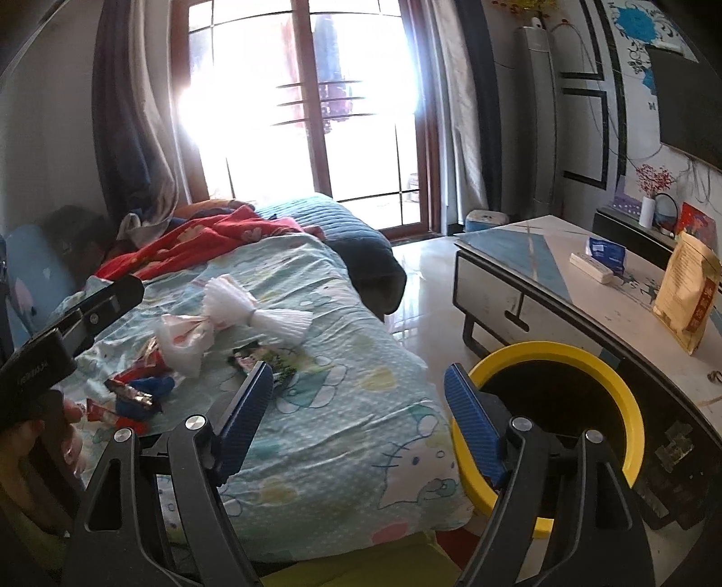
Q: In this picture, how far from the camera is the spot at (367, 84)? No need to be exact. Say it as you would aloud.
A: One hundred forty-nine centimetres.
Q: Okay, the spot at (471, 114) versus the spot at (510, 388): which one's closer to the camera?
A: The spot at (510, 388).
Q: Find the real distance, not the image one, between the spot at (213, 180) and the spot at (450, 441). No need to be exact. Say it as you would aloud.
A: One hundred eighty-three centimetres.
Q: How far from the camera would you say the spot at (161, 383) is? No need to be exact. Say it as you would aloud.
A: Twenty-five centimetres.
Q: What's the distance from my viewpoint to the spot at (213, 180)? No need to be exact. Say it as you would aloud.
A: One hundred forty-seven centimetres.
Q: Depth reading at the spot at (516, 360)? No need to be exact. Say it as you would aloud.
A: Thirty-three centimetres.
